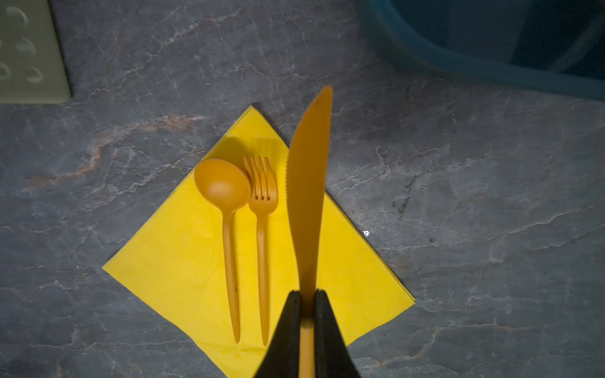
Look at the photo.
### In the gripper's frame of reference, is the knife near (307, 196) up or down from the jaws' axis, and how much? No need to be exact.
5 centimetres up

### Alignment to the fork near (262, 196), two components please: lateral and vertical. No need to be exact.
3 centimetres left / 1 centimetre up

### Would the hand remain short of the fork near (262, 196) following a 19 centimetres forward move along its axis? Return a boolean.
false

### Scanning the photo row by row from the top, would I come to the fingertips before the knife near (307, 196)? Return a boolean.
false

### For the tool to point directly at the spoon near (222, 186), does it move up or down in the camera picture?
up

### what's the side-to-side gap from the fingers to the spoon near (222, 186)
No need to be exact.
6 centimetres left

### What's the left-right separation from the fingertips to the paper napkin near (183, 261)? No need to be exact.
11 centimetres left

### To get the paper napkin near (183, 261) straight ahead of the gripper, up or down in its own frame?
down

